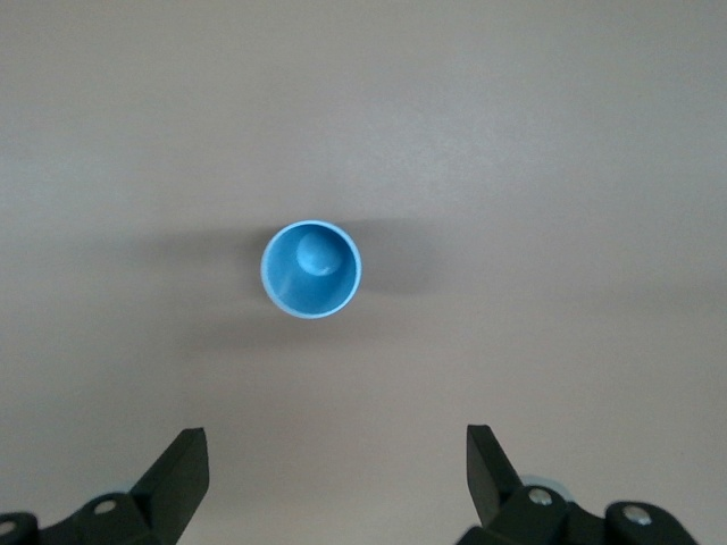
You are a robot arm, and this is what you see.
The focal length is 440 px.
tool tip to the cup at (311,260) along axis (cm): 30.2
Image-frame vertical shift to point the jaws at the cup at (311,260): up
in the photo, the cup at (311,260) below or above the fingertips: above
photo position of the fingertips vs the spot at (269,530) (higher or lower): higher
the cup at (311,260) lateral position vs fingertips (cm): 4.3 left
